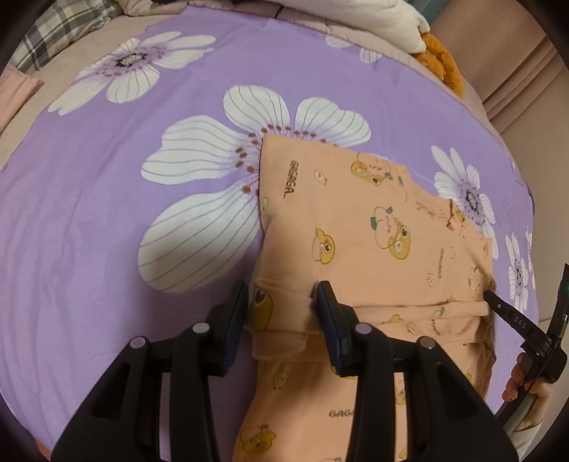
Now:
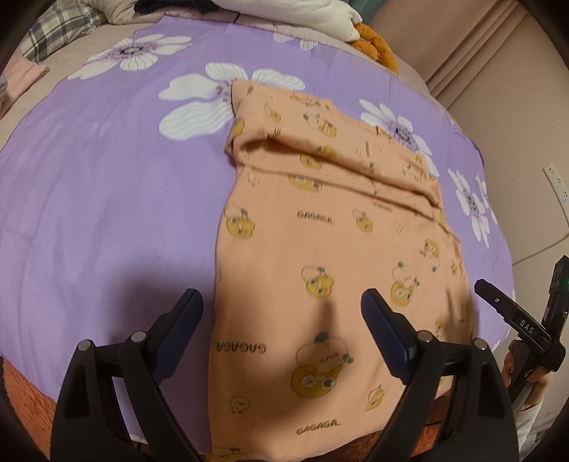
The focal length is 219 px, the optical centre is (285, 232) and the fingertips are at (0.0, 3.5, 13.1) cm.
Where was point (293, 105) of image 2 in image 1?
[357, 189]
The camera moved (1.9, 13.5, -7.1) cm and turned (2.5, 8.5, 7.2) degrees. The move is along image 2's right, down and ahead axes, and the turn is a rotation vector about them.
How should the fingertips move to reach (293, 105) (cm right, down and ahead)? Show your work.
Match in image 1: (357, 189)
Lens distortion: too large to triangulate
Estimated depth ≈ 25.9 cm
Right of the camera ≈ 1.1 cm
Down from the camera ≈ -17.1 cm
Offset = (right, down, depth) - fingertips = (1.1, -17.1, 25.9) - (0.0, 3.5, 13.1) = (1.1, -20.6, 12.8) cm
Would closing now pinch that exact spot? no
